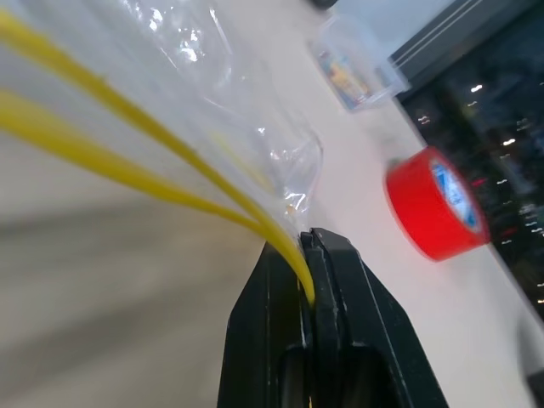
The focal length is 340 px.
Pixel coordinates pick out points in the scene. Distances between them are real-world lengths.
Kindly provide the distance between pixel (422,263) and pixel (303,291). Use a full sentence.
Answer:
Pixel (422,263) and pixel (303,291) sit about 0.282 m from each other.
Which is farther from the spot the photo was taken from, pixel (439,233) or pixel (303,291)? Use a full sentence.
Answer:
In this photo, of pixel (439,233) and pixel (303,291), the more distant one is pixel (439,233).
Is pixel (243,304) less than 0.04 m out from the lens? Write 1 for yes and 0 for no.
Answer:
0
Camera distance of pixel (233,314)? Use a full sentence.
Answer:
Relative to the camera, pixel (233,314) sits at a depth of 0.062 m.
